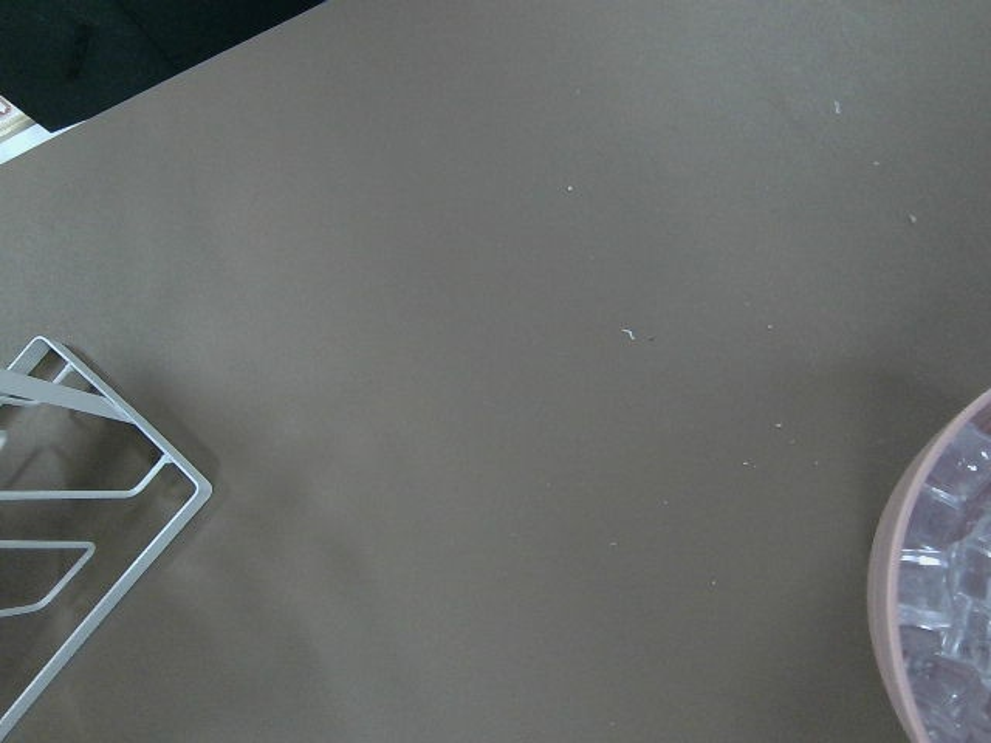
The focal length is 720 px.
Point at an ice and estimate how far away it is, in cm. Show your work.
Pixel: (923, 587)
Opposite edges: (924, 550), (924, 627)
Size in pixels = 627 - 550 = 77 px
Actual size ≈ 2.8 cm
Distance = focal length * actual size / size in pixels = 720 * 2.8 / 77 = 26.2 cm
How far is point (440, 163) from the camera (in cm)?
40.2
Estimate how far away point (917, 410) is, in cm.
34.8
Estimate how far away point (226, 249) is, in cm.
40.5
